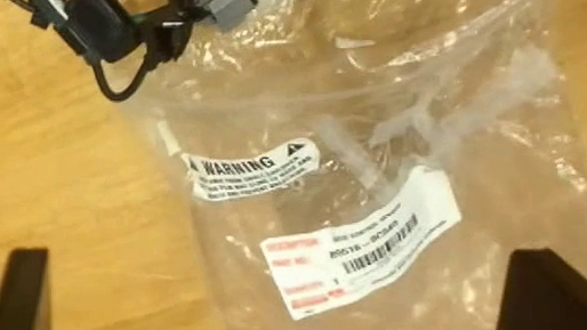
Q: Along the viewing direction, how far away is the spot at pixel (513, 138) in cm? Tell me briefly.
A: Roughly 45.9 cm.
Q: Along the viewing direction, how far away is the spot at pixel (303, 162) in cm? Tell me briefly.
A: Roughly 45.2 cm.
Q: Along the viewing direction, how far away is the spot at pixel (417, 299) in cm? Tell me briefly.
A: Roughly 48.2 cm.
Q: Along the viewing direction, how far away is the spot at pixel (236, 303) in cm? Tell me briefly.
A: Roughly 48.6 cm.
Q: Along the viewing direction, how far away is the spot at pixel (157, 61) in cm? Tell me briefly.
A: Roughly 42.4 cm.
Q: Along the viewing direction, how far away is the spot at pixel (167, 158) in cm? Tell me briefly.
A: Roughly 46.0 cm.
